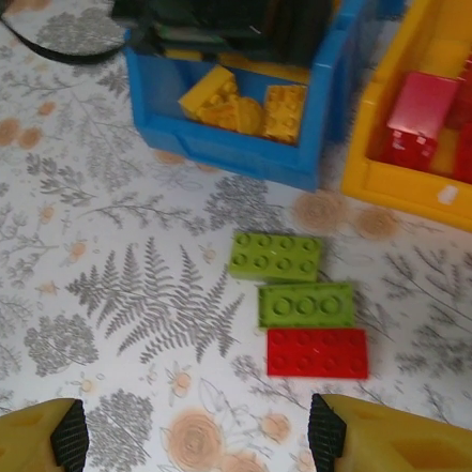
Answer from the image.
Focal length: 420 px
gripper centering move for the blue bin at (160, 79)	left 0.025 meters / up 0.059 meters
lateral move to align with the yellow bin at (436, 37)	right 0.197 meters
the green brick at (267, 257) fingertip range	0.218 meters
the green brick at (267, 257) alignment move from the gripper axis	right 0.054 meters / down 0.057 meters
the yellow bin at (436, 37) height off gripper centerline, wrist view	up 0.091 meters
